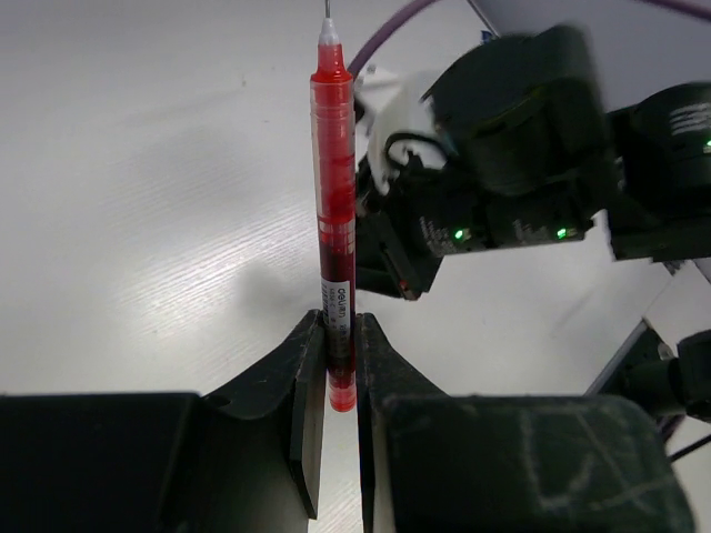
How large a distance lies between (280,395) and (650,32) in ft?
2.543

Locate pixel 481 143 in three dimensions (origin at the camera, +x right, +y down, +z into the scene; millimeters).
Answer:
(55, -58, 195)

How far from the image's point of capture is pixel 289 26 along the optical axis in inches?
20.68

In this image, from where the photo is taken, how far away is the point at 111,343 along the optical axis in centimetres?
32.9

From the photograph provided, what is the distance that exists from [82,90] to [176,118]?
80 mm

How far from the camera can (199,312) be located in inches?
14.32

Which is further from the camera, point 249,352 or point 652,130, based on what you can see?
point 249,352

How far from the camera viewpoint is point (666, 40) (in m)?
0.603

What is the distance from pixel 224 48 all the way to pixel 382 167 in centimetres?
31.6

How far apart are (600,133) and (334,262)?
0.484 ft

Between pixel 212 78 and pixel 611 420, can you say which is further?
pixel 212 78

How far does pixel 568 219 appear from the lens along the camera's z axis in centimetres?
23.1

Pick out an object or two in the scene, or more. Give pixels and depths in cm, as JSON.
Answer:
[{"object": "red pen", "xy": [334, 189], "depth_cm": 10.6}]

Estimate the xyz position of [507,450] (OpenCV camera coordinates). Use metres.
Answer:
(0.011, 0.013, 0.031)

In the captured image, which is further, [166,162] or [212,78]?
[212,78]

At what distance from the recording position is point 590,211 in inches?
8.86

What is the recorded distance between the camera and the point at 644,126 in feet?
0.711

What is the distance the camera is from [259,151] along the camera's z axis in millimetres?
444
